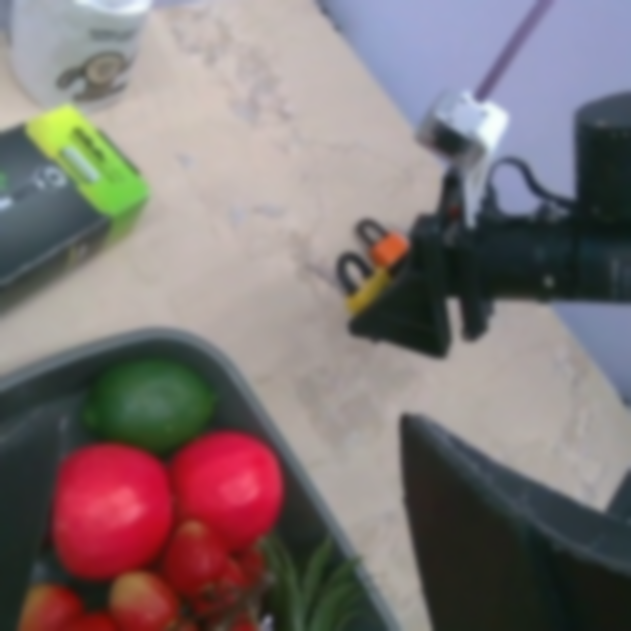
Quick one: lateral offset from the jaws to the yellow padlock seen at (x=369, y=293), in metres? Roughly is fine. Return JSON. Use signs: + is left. {"left_m": -0.09}
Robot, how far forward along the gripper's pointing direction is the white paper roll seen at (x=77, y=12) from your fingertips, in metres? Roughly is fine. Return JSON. {"value_m": 0.40}
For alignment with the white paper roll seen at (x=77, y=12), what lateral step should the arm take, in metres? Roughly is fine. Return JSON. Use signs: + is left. {"left_m": 0.13}
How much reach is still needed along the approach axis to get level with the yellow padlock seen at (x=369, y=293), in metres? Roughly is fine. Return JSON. {"value_m": 0.26}
